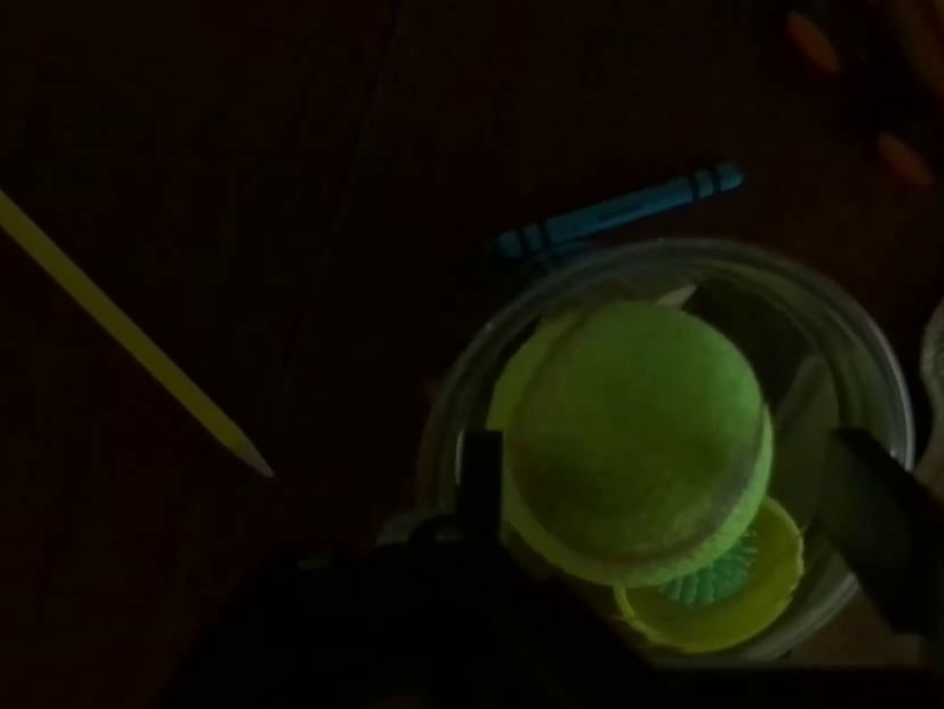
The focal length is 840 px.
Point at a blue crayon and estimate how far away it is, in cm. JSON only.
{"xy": [524, 241], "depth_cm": 25.0}
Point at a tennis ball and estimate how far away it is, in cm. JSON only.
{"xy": [630, 416], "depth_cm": 17.6}
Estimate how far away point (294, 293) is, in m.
0.254
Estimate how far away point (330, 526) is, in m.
0.282
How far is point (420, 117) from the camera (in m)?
0.240
